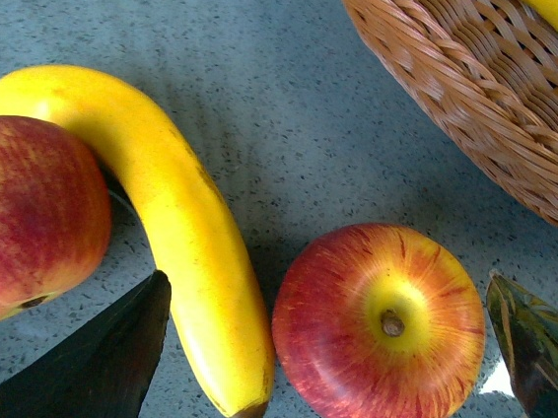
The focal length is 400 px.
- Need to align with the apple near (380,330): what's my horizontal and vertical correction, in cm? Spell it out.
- two centimetres right; three centimetres down
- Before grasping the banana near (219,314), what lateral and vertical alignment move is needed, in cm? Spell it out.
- four centimetres left; four centimetres down
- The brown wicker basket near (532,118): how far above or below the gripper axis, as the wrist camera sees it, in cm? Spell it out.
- two centimetres up
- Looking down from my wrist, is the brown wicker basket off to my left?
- no
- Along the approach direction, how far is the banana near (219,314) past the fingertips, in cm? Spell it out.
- three centimetres
